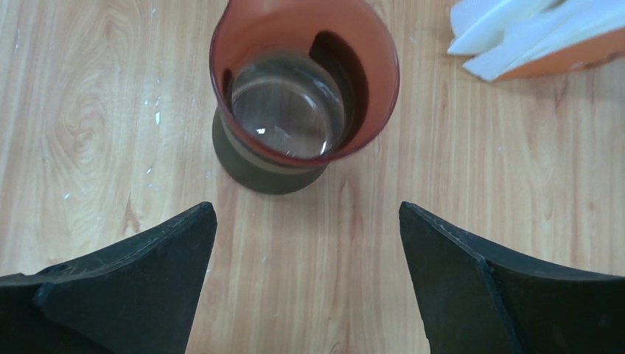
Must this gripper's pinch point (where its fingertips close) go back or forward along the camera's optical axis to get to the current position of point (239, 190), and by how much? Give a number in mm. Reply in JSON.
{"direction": "forward", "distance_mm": 85}

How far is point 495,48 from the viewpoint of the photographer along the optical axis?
25.1 cm

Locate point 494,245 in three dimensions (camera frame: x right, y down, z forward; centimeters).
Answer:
(5.6, 2.1, 9.4)

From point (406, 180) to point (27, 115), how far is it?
0.913 feet

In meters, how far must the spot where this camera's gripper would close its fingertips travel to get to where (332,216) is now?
0.10

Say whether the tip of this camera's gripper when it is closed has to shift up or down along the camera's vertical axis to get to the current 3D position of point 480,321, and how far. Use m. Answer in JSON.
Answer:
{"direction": "down", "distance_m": 0.020}

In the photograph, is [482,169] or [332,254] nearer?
[332,254]

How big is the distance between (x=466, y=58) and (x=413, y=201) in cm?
14.1

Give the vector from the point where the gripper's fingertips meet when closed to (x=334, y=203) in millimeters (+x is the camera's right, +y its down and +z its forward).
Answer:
(26, 5, 100)

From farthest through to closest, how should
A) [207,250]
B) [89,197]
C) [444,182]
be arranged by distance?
1. [444,182]
2. [89,197]
3. [207,250]

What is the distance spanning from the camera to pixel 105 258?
0.09m

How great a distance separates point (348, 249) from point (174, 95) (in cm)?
17.5

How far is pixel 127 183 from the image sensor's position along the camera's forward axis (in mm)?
219

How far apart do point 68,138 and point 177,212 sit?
88mm

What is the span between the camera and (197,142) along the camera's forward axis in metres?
0.23

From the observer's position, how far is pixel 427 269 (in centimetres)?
11.8

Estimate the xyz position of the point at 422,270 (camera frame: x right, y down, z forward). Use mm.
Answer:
(44, 37, 123)

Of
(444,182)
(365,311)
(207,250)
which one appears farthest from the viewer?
(444,182)

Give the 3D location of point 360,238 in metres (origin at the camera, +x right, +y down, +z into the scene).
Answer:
(0.040, 0.050, 0.251)

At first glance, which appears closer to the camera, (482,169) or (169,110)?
(169,110)

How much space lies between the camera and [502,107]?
290 millimetres

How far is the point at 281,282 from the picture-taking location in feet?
0.77

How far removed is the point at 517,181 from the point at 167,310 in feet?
0.99

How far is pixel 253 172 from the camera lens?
220 mm

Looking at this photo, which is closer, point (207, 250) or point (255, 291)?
point (207, 250)

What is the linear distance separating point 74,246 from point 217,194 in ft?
0.32

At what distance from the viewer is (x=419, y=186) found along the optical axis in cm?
26.6
